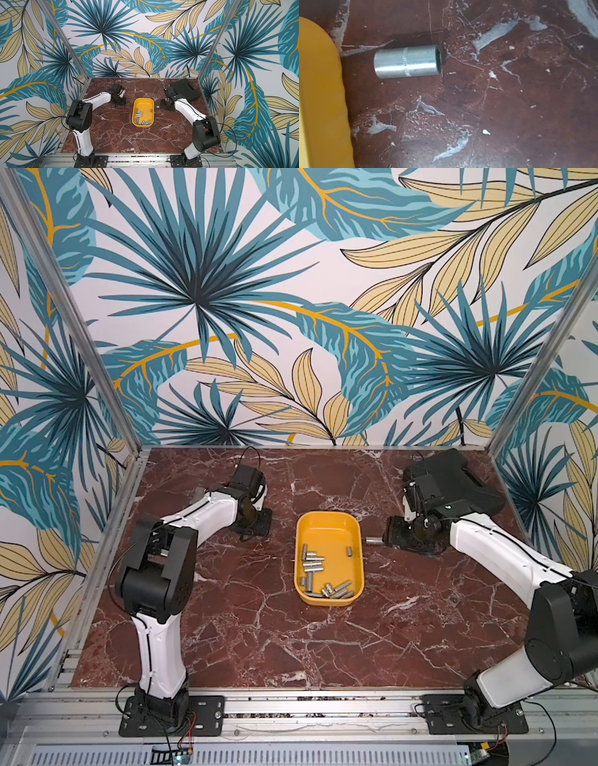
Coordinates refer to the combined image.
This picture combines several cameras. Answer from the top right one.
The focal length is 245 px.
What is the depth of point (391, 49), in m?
0.18
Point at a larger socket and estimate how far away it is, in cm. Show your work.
Pixel: (408, 61)
Edges: (373, 65), (440, 59)
Apparent size = sqrt((440 - 373)^2 + (65 - 59)^2) = 67 px
Actual size ≈ 4.8 cm
Distance from the camera = focal length * actual size / apparent size = 245 * 4.8 / 67 = 17.6 cm
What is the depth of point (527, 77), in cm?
17.1
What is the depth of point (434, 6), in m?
0.18
